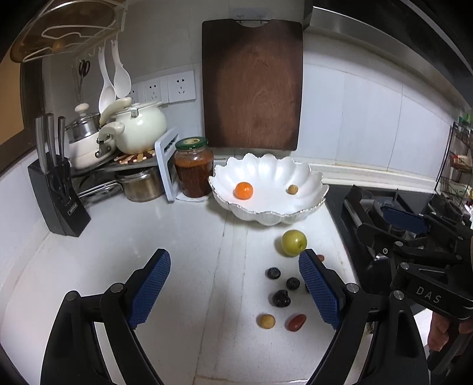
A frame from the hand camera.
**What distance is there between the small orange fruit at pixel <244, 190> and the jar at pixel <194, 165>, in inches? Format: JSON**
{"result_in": 5.2}

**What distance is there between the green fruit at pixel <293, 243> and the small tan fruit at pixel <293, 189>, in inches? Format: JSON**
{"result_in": 7.7}

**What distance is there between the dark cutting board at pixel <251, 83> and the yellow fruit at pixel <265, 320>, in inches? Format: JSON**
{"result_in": 20.0}

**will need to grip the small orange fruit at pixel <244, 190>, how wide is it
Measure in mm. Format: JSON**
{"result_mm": 46}

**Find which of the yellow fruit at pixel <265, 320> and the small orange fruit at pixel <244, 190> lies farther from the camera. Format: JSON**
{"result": "small orange fruit"}

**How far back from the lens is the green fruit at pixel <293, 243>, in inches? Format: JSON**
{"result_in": 11.6}

